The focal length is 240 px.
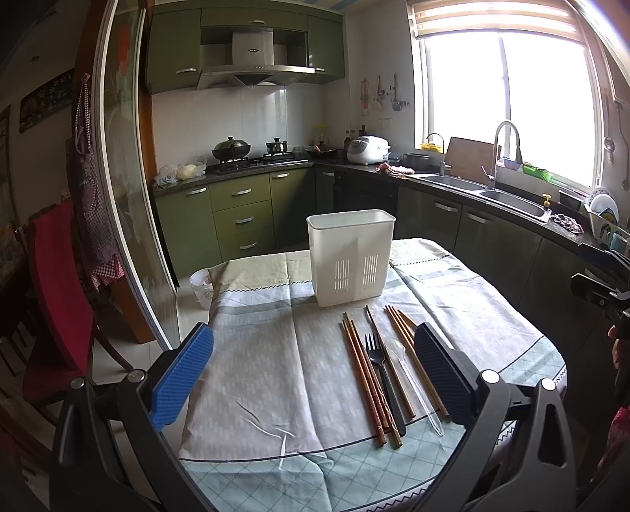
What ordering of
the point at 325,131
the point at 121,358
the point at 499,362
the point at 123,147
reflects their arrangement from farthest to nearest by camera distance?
1. the point at 325,131
2. the point at 121,358
3. the point at 123,147
4. the point at 499,362

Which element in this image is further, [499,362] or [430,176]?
[430,176]

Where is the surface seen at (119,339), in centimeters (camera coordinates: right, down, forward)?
(-129.3, 54.6, 117.1)

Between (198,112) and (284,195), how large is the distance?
1118 mm

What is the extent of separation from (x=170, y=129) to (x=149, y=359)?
1.793 m

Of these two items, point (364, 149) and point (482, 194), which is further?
point (364, 149)

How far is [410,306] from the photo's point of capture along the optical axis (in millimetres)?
421

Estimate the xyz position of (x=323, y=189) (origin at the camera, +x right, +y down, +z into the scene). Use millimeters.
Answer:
(86, -539, 1854)

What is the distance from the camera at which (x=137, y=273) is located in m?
0.732

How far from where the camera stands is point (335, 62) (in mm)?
1676

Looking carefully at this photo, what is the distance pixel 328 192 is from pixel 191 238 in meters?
1.087

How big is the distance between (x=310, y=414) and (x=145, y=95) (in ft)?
7.209

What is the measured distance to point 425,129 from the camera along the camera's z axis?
5.038ft

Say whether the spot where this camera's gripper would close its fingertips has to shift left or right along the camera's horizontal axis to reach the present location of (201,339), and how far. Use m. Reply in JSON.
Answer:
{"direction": "left", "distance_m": 0.051}

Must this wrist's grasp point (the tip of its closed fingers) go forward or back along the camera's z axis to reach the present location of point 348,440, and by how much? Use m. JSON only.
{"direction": "forward", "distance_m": 0.087}

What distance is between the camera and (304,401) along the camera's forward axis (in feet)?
0.885

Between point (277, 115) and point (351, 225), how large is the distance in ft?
7.126

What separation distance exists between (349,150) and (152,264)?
1.505 m

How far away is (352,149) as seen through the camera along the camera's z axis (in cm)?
164.3

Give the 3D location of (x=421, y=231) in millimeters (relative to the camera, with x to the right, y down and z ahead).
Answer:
(563, -140, 1170)

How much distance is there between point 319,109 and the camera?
2212 mm

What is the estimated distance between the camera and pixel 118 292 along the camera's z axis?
0.997 metres

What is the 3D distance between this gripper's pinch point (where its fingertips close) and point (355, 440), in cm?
20.0

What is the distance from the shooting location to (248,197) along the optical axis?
5.632ft

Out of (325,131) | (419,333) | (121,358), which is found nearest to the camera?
(419,333)

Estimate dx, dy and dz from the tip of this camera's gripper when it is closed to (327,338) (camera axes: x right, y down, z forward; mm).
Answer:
(22, 91, 239)

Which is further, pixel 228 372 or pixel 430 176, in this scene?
pixel 430 176
